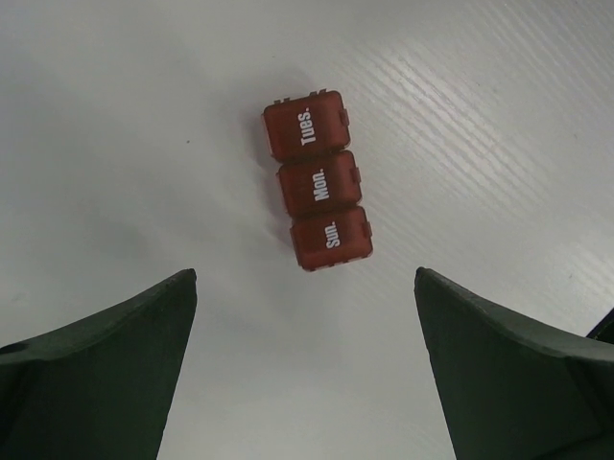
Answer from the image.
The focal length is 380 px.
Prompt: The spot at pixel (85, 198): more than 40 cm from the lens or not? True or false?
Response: False

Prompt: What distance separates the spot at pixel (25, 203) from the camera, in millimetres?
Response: Approximately 198 mm

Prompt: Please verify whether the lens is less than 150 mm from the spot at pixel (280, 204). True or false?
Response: False

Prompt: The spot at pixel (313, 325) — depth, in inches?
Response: Approximately 8.9 in

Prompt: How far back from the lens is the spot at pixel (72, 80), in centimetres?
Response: Approximately 18.7 cm

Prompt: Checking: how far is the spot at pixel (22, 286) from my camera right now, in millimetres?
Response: Approximately 207 mm

